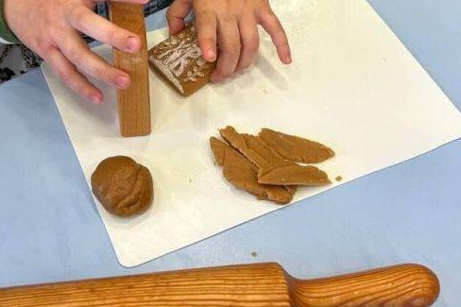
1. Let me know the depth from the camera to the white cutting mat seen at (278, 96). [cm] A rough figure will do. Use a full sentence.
The distance between the lens and the white cutting mat seen at (278, 96) is 57 cm.
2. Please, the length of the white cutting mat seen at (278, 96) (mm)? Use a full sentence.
The length of the white cutting mat seen at (278, 96) is about 248 mm.
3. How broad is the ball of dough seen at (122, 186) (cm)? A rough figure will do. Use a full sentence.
The estimated width of the ball of dough seen at (122, 186) is 4 cm.
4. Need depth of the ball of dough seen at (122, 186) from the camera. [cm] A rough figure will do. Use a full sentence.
Measured from the camera, the ball of dough seen at (122, 186) is 49 cm away.
